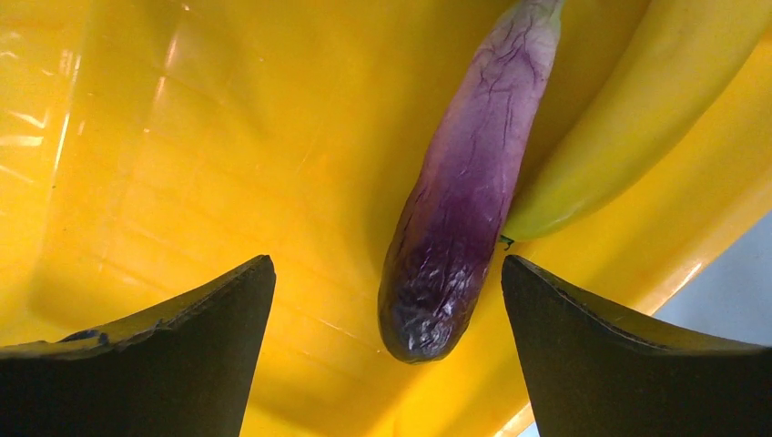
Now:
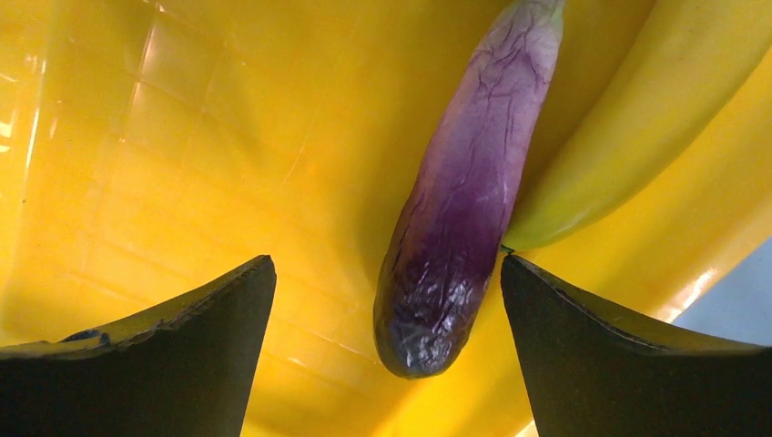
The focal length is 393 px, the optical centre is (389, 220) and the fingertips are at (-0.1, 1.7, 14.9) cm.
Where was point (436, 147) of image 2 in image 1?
[440, 139]
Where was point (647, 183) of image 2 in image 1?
[641, 175]
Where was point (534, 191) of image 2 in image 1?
[533, 184]
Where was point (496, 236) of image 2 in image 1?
[495, 224]
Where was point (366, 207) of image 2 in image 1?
[373, 197]
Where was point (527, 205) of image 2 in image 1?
[526, 196]
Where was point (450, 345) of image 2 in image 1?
[450, 329]
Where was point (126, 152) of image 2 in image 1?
[148, 142]
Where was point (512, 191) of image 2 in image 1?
[511, 182]
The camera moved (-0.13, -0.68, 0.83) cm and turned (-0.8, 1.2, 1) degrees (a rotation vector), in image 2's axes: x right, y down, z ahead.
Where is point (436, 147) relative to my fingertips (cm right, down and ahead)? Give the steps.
Same point in image 1: (440, 139)
Lens distortion: small
With the camera's turn undone = (440, 139) rotated by (0.8, -1.2, -1) degrees = (430, 133)
Parallax in y = 133 - 147 = -14 px
Pixels from centre = 133 - 220 = -87 px
Depth = (focal length * move down - pixels from centre * move ahead) / parallax = (393 * (-0.68) - (-87) * 0.83) / (-14) = (-267.24 - (-72.21)) / (-14) = -195.03 / (-14) = 13.9 cm
Right of the camera = (x - centre x) * depth / focal length = (436 - 389) * 13.9 / 393 = 1.7 cm
Down from the camera = (y - centre y) * depth / focal length = (147 - 220) * 13.9 / 393 = -2.6 cm
From the fingertips = (right, down, depth) - fingertips = (1.7, -2.6, 13.9) - (-0.1, 1.7, 14.9) = (1.8, -4.3, -1.0) cm
Between the fingers? no
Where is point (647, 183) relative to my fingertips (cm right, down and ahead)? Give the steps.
Same point in image 1: (641, 175)
Lens distortion: small
With the camera's turn undone = (641, 175) rotated by (0.8, -1.2, -1) degrees = (629, 166)
Parallax in x = 629 - 647 = -18 px
Pixels from centre = 629 - 389 = 240 px
Depth = (focal length * move right - pixels from centre * move ahead) / parallax = (393 * (-0.13) - 240 * 0.83) / (-18) = (-51.09 - 199.2) / (-18) = -250.29 / (-18) = 13.9 cm
Right of the camera ≈ 9.3 cm
Down from the camera ≈ -1.3 cm
From the fingertips = (right, down, depth) - fingertips = (9.3, -1.3, 13.9) - (-0.1, 1.7, 14.9) = (9.4, -3.0, -1.0) cm
Between the fingers? no
